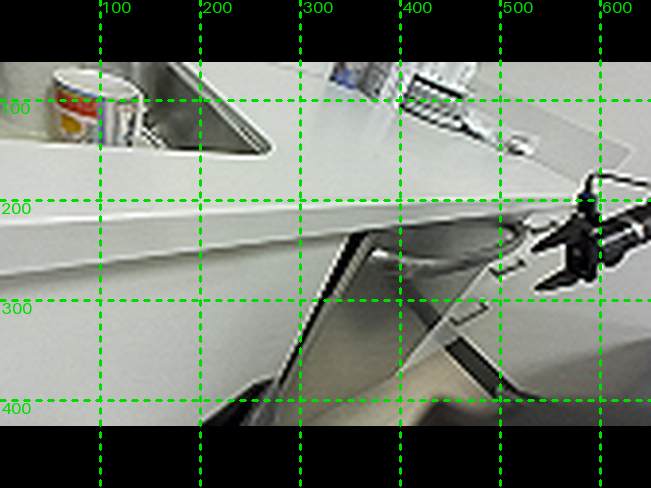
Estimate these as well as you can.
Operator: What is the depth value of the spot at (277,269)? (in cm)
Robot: The scene depth at the spot at (277,269) is 42.9 cm.
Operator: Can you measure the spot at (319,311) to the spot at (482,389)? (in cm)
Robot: Measured point to point, the spot at (319,311) and the spot at (482,389) are 126.8 cm apart.
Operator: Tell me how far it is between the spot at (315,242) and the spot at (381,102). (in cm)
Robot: The spot at (315,242) and the spot at (381,102) are 70.6 cm apart.
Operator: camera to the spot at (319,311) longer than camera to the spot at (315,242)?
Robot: yes
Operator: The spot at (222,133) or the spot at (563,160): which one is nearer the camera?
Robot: The nearer to the camera, of the spot at (222,133) and the spot at (563,160), is the spot at (222,133).
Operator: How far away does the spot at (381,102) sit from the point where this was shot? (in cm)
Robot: Judging by eye, the spot at (381,102) is 99.3 cm from the camera.
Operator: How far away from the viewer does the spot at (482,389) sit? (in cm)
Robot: The scene depth at the spot at (482,389) is 150.1 cm.
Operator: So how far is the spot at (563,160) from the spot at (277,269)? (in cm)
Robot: From the spot at (563,160) to the spot at (277,269) it is 117.2 cm.
